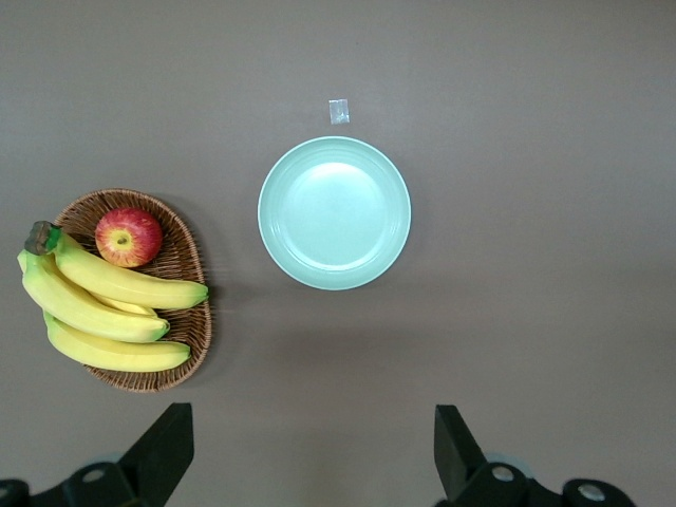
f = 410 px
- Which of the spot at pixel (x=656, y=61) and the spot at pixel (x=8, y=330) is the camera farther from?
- The spot at pixel (x=8, y=330).
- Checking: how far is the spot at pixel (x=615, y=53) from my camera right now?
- Roughly 0.511 m.
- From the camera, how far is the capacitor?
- Not in this picture.
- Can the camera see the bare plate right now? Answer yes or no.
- Yes.
